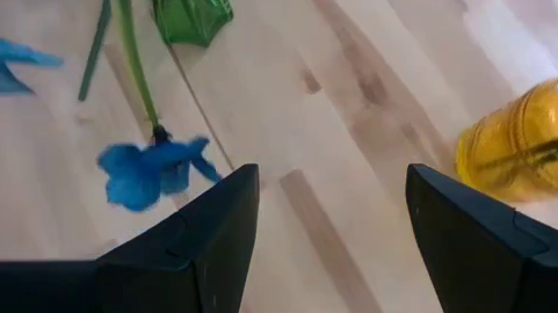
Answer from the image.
Seen from the camera, the yellow vase at (552, 140) lies at a depth of nineteen centimetres.
The sideways correction needed to align the end effector with the yellow vase at (552, 140) is twelve centimetres right.
